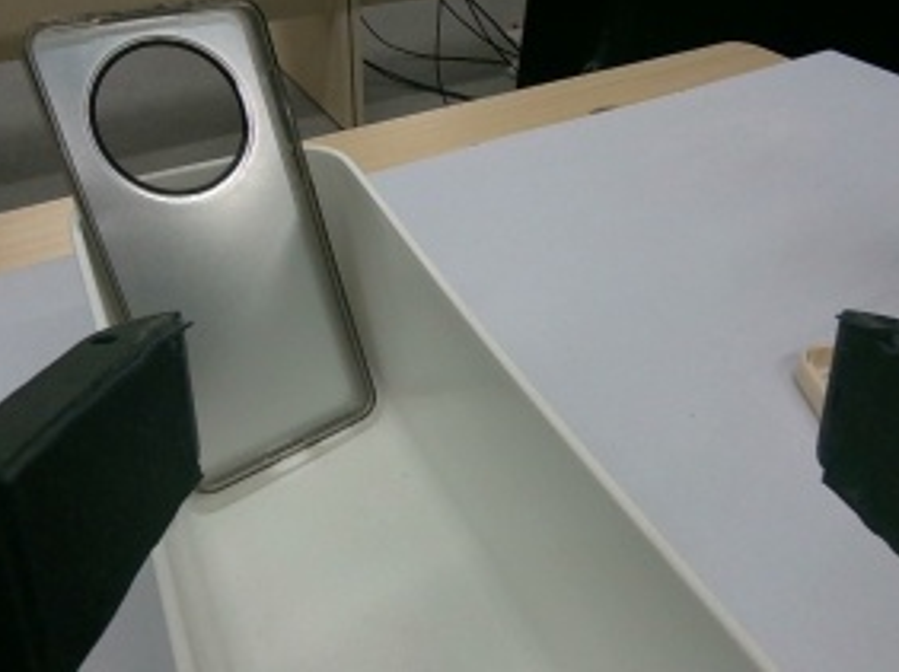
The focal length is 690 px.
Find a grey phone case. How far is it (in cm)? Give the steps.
Pixel: (215, 243)
Edge pixels: (138, 17), (282, 455)
Apparent size = √((282 - 138)² + (455 - 17)²) = 461 px
Physical size ≈ 16.2 cm
Depth = focal length · physical size / apparent size = 690 · 16.2 / 461 = 24.2 cm
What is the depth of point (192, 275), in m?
0.239
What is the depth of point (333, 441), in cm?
26.9
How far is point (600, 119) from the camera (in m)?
0.508
